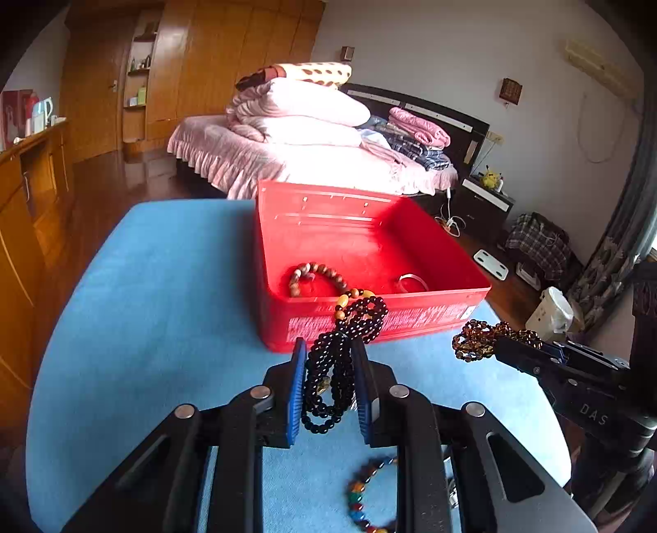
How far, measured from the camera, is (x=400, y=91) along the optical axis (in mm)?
2157

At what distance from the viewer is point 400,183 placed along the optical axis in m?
1.412

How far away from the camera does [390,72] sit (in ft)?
6.939

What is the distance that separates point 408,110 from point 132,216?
9.154ft

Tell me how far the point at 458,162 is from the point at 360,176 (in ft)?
5.193

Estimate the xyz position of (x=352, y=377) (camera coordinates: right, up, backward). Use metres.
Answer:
(0.012, -0.046, -0.113)

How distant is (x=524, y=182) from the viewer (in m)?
1.682

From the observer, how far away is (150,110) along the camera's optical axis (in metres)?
1.890

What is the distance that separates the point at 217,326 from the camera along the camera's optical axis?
0.712 ft

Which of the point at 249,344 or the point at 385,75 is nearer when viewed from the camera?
the point at 249,344

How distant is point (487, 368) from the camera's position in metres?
0.242

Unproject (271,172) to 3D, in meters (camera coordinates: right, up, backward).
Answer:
(-0.217, 0.404, -0.881)

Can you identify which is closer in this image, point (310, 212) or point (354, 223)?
point (310, 212)

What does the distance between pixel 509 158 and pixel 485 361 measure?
7.957ft

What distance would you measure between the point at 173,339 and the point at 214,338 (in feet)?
0.133

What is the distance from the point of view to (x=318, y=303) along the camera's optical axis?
6.99 inches

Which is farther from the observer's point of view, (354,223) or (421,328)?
(354,223)

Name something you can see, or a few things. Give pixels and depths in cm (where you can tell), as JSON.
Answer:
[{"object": "silver bangle", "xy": [412, 282]}, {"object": "brown bead bracelet", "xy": [314, 279]}, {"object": "red box", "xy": [410, 316], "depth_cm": 22.4}, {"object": "black bead necklace", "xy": [341, 357]}, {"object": "multicoloured bead bracelet", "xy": [361, 492]}, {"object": "brown amber bead necklace", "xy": [480, 340]}]
